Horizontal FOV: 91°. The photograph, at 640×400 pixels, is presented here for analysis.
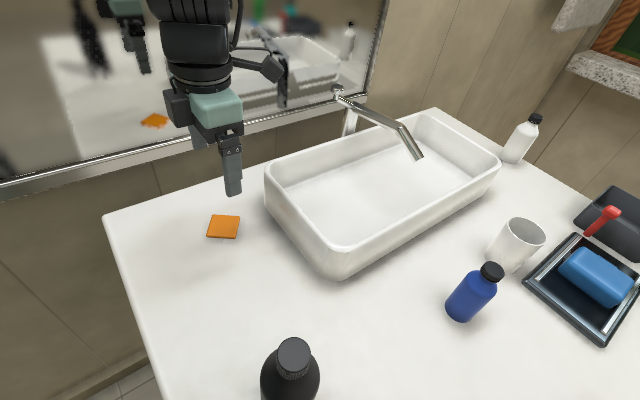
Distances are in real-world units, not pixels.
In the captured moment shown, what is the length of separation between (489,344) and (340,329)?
227mm

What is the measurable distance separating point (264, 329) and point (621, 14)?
2.108 m

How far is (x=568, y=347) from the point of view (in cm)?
48.9

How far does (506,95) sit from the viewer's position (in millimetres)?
1552

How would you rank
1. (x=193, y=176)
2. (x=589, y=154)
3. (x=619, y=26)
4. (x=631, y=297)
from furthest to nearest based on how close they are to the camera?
(x=589, y=154) > (x=619, y=26) > (x=193, y=176) > (x=631, y=297)

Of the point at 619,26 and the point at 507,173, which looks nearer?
the point at 507,173

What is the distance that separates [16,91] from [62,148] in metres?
0.102

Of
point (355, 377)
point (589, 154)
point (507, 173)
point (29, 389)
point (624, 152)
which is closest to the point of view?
point (355, 377)

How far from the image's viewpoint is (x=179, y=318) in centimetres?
45.2

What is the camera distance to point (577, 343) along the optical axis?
19.53 inches

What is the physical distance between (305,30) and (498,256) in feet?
1.860

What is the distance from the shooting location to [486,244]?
621 mm

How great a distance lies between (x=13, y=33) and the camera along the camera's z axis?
402 millimetres

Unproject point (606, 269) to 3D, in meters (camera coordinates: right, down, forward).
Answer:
(0.488, 0.118, 0.541)

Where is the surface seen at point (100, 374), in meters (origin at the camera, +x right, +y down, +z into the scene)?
(-0.694, 0.552, 1.005)

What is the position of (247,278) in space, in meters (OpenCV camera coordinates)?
(-0.116, 0.126, 0.509)

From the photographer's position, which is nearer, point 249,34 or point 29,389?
point 249,34

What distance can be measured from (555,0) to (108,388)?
7.026 ft

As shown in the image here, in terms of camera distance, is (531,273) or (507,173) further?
(507,173)

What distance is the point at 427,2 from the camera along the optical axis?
2.761ft

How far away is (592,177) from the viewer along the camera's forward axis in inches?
72.45

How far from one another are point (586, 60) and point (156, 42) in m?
1.880

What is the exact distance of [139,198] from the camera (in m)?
0.697
